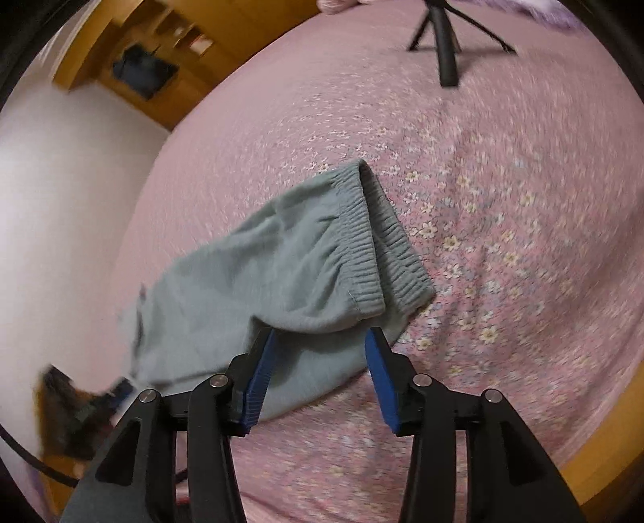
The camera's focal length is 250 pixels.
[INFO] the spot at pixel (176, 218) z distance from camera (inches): 17.2
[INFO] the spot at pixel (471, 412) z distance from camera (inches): 2.3
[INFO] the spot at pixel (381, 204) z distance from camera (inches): 7.0
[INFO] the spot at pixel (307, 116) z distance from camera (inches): 11.7
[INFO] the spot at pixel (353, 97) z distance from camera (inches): 10.2
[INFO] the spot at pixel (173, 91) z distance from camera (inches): 86.4
